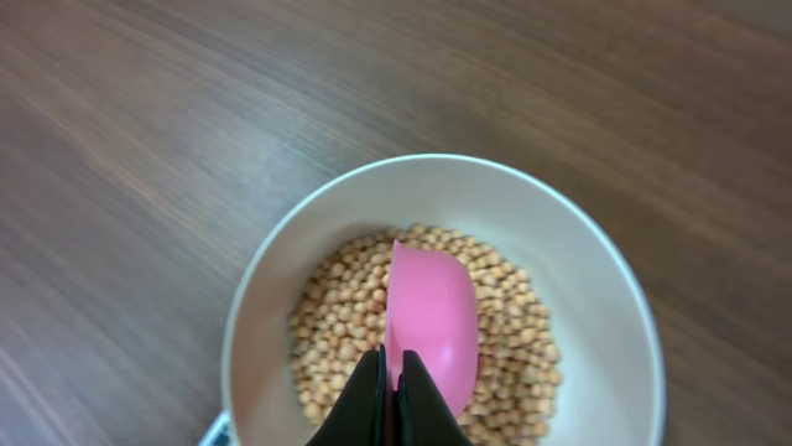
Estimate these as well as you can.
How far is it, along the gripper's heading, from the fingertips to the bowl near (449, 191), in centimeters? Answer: That'd be 11.5 cm.
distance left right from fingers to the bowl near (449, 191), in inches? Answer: 1.1 in right, roughly.
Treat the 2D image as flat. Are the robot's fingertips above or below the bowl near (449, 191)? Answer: The robot's fingertips appear below the bowl near (449, 191) in the 2D image.
